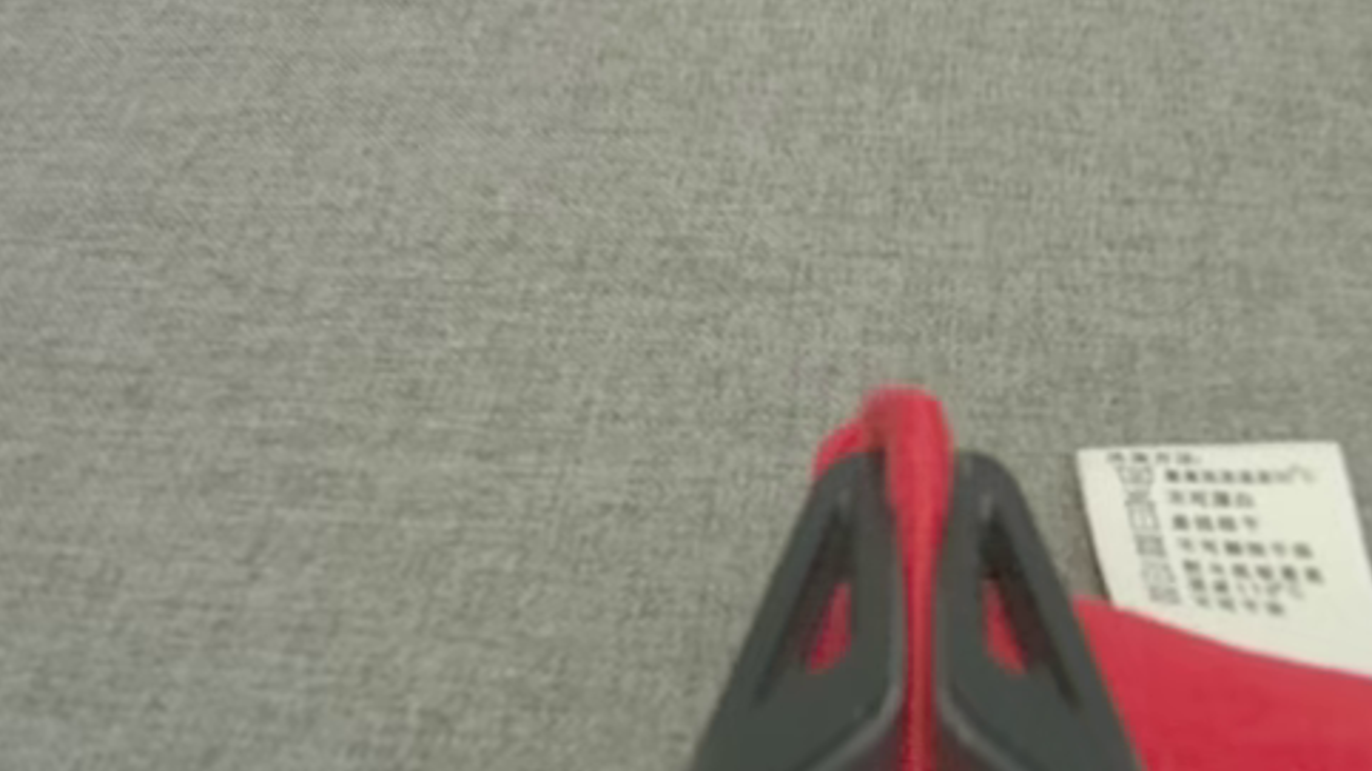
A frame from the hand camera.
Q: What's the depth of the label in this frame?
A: The z-distance from the camera to the label is 13 cm.
